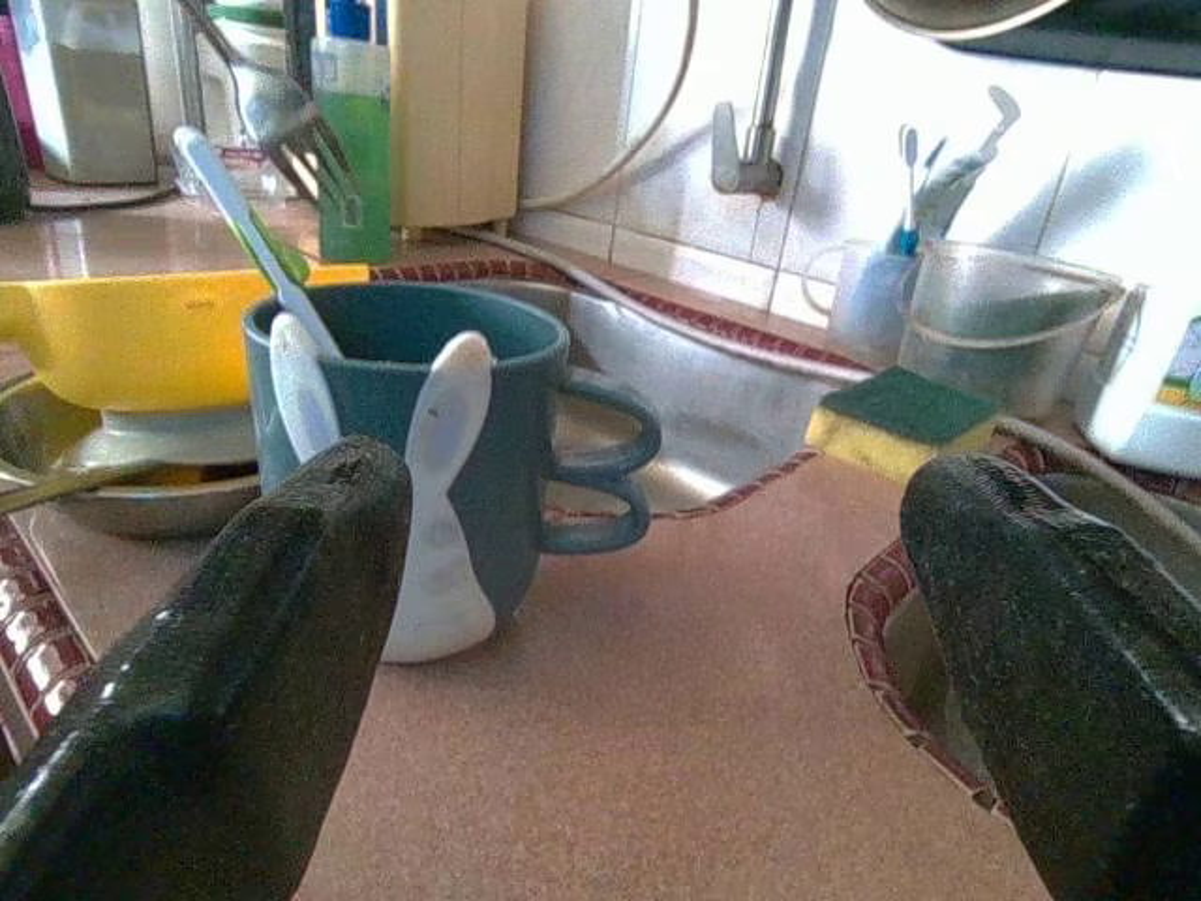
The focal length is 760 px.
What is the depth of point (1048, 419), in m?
0.449
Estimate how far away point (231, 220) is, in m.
0.195
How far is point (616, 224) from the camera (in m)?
0.739
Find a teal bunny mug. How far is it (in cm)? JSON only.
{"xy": [372, 398], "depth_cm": 16.7}
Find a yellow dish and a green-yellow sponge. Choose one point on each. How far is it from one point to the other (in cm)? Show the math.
Yellow dish: at (126, 342), depth ≈ 24.9 cm
Green-yellow sponge: at (886, 423), depth ≈ 37.0 cm
Difference across the image ≈ 30.0 cm
Depth difference = 37.0 − 24.9 = 12.1 cm
Total distance = √(difference across the image² + depth difference²) = √(30.0² + 12.1²) = 32.3 cm
